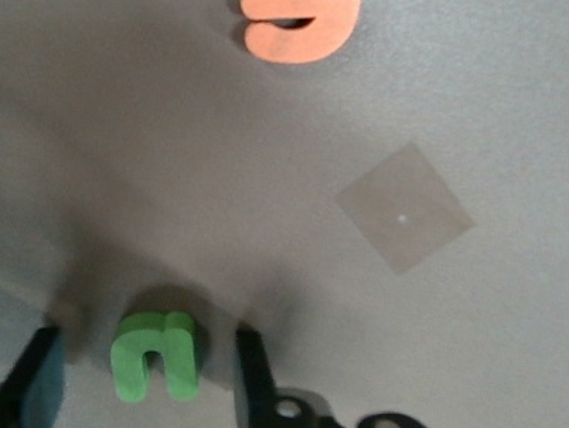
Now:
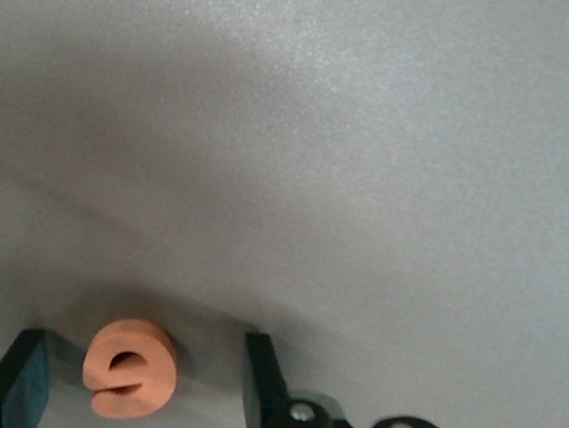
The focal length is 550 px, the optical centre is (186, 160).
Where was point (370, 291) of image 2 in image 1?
out of view
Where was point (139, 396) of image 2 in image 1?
[308, 33]
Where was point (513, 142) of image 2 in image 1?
out of view
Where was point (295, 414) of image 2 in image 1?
on the gripper
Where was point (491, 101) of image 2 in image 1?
out of view
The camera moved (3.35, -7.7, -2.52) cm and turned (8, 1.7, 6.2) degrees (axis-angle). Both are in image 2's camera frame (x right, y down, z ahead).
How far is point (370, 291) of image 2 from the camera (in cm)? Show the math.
In image 1: out of view, so can't triangulate
Depth ≈ 15.2 cm
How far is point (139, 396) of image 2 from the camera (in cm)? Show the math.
In image 1: (308, 33)
Lens distortion: small
Without the rotation = (308, 33) rotated by (-8, -1.7, -6.2) degrees = (278, 101)
Shift in y = 101 − 396 = -295 px
Pixels from centre = 101 − 160 = -59 px
Depth = (focal length × move down − pixels from centre × move ahead) ÷ shift = (550 × (-7.7) − (-59) × (-2.52)) ÷ (-295) = (-4235 − 148.68) ÷ (-295) = -4383.68 ÷ (-295) = 14.9 cm
